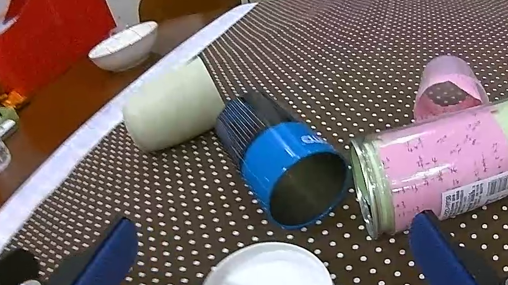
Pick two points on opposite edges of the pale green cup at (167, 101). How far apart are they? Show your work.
Actual span ≈ 7.7 cm
Edges: (155, 76), (188, 141)
Span in pixels = √((188 - 155)² + (141 - 76)²) = 73 px
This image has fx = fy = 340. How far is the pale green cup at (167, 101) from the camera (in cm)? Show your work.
Distance = focal length · actual span / span in pixels = 340 · 7.7 / 73 = 35.9 cm
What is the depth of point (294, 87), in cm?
41.3
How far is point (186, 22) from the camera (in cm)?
85.6
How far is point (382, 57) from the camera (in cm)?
42.1
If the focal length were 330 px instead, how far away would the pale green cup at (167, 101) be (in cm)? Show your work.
Distance = focal length · actual span / span in pixels = 330 · 7.7 / 73 = 34.8 cm
